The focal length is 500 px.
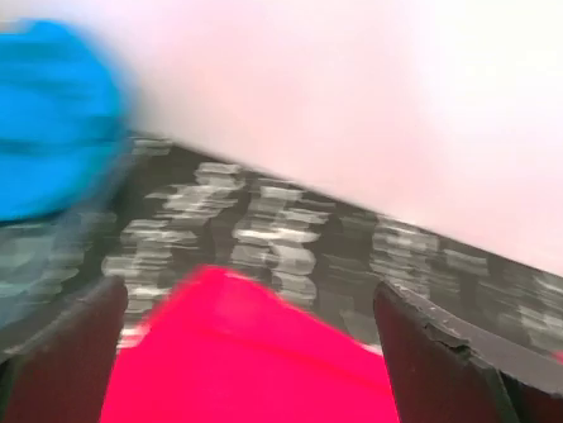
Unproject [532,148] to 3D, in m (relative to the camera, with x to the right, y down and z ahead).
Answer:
(0.254, -0.063, 0.517)

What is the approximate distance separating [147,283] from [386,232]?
297mm

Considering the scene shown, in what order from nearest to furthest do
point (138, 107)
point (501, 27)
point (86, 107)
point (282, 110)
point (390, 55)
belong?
point (501, 27) → point (390, 55) → point (86, 107) → point (282, 110) → point (138, 107)

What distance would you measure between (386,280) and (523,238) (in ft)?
0.610

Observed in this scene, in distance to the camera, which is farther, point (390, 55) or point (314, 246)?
point (314, 246)

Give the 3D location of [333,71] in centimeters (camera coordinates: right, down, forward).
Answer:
(5.0, -13.7, 49.6)

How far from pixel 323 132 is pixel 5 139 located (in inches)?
13.27

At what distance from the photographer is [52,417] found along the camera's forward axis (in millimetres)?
95

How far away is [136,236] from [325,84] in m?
0.251

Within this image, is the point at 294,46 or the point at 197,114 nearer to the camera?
the point at 294,46

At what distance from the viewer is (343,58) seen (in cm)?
48.3

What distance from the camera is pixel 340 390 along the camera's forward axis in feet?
1.522

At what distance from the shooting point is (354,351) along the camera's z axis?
49.5 cm

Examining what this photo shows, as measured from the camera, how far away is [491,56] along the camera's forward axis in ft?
1.489

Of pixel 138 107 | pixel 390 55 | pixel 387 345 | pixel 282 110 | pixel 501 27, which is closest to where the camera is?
pixel 387 345

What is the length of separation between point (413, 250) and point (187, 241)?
0.897 ft

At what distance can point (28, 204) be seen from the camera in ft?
1.561

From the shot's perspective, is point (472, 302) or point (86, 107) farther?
point (472, 302)

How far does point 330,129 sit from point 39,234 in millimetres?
323

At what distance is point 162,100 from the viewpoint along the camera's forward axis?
22.18 inches

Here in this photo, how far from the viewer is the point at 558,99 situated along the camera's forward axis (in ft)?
1.549

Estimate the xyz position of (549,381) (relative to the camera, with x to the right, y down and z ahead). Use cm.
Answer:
(4.1, 2.6, 7.7)

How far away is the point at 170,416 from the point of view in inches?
15.93
